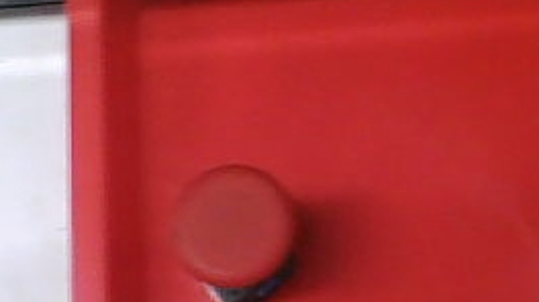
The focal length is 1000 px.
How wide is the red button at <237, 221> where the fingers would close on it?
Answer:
3.7 centimetres
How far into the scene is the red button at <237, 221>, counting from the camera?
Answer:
30.1 centimetres
